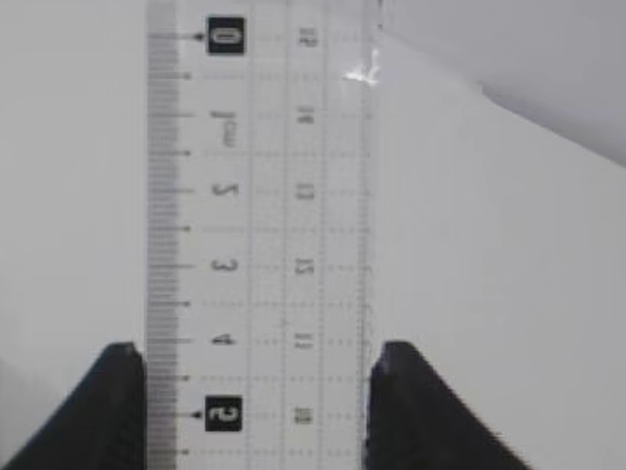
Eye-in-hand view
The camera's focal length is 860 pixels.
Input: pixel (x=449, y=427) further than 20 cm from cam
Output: No
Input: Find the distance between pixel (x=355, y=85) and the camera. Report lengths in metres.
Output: 0.125 m
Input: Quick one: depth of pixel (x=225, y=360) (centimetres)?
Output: 12.5 cm
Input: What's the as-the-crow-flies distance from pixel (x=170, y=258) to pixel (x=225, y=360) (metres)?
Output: 0.017 m
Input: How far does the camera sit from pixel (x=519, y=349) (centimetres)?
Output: 49.1 cm
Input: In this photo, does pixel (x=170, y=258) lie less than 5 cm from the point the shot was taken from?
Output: No
